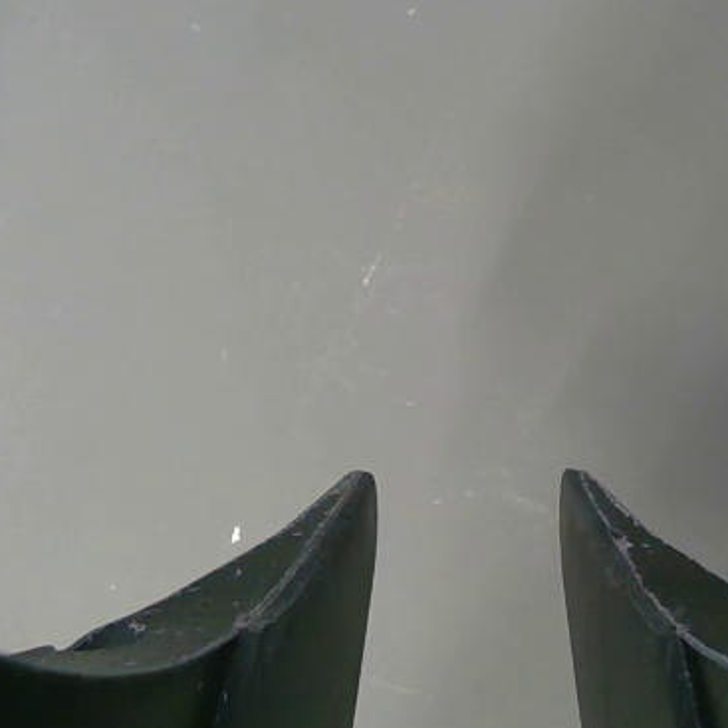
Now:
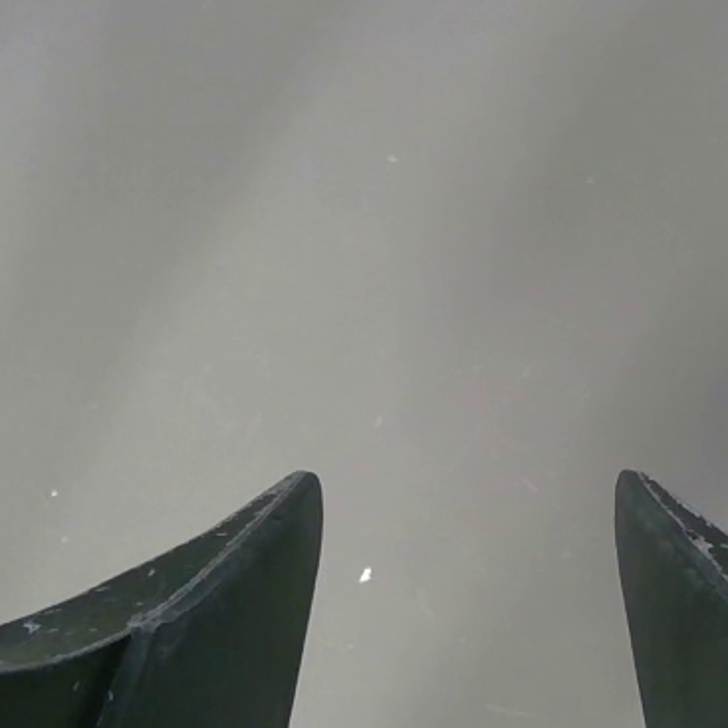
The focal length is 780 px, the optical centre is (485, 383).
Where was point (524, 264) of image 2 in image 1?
[349, 140]
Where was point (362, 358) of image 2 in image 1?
[197, 282]
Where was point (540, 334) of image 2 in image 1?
[376, 227]
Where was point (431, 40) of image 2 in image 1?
out of view
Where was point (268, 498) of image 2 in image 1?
on the gripper
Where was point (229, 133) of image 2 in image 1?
[35, 32]
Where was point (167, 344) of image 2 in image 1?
[20, 289]
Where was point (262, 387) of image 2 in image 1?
[110, 328]
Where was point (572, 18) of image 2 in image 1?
out of view
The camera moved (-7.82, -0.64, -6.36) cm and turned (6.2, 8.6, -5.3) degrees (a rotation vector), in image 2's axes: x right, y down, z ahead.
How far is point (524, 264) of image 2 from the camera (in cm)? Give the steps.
In image 1: (349, 140)
Lens distortion: small
Corrected for the turn = (349, 140) rotated by (-6.2, -8.6, 5.3) degrees = (250, 206)
Parallax in x = 250 − 524 = -274 px
Pixels from centre = 250 − 485 = -235 px
Depth = (focal length × move right − pixels from centre × move ahead) / parallax = (780 × (-7.82) − (-235) × (-6.36)) / (-274) = (-6099.6 − 1494.6) / (-274) = -7594.2 / (-274) = 27.7 cm
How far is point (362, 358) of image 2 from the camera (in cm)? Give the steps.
In image 1: (197, 282)
Lens distortion: small
Corrected for the turn = (197, 282) rotated by (-6.2, -8.6, 5.3) degrees = (67, 330)
Parallax in x = 67 − 362 = -295 px
Pixels from centre = 67 − 485 = -418 px
Depth = (focal length × move right − pixels from centre × move ahead) / parallax = (780 × (-7.82) − (-418) × (-6.36)) / (-295) = (-6099.6 − 2658.48) / (-295) = -8758.08 / (-295) = 29.7 cm
